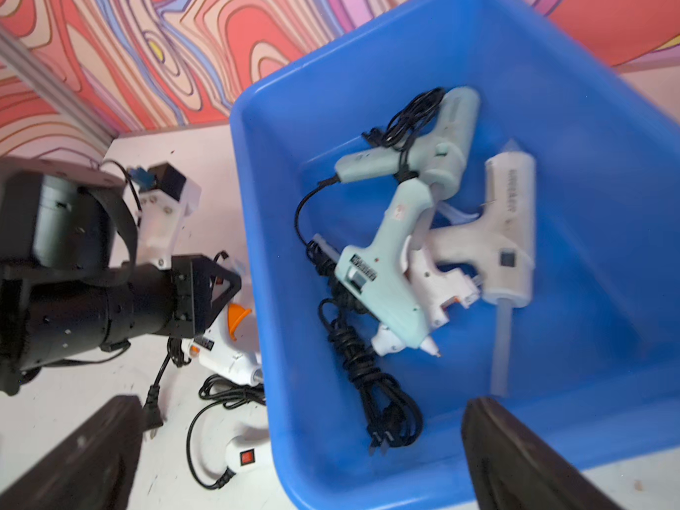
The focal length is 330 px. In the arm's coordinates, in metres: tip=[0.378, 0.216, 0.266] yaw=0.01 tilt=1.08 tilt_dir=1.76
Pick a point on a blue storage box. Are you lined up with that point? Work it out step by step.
Blue storage box: at (657, 358)
Where the gripper would land, going straight down: (399, 448)
Gap right in the picture ≈ 0.201 m
Gap up in the picture ≈ 0.055 m
Picture right, in the arm's axes = (cos(yaw), sin(yaw)) = (cos(0.01), sin(0.01)) = (1.000, 0.010)
Picture up, in the arm's axes = (-sin(yaw), cos(yaw)) = (-0.010, 1.000)
Move = gap right · picture right + gap up · picture up = 0.201 · (1.000, 0.010) + 0.055 · (-0.010, 1.000) = (0.200, 0.057) m
New position = tip + move = (0.378, 0.216) + (0.200, 0.057) = (0.578, 0.273) m
Length of the move = √(0.200² + 0.057²) = 0.208 m
Lined up (within 0.02 m)? 0.208 ≥ 0.02, so no
